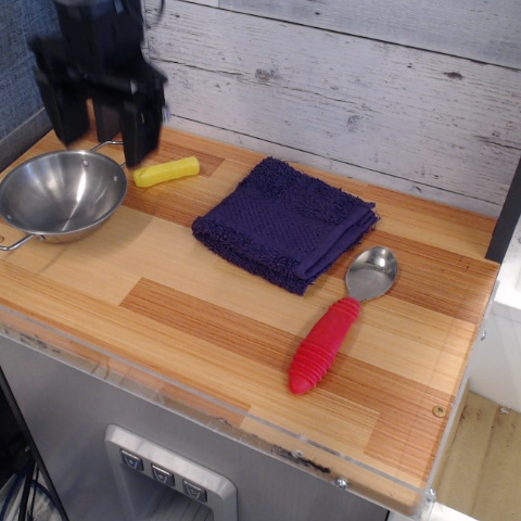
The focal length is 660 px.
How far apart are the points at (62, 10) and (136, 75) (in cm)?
5.5
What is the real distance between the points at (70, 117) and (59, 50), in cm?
4.8
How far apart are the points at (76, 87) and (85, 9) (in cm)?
6.4
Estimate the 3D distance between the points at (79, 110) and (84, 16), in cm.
8.8
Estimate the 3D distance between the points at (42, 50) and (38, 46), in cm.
0.7
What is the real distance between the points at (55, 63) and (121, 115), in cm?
6.2
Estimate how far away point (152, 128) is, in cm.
43.2
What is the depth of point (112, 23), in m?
0.388
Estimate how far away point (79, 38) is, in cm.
38.6
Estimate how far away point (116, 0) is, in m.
0.384
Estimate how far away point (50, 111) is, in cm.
43.7
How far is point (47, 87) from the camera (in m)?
0.424
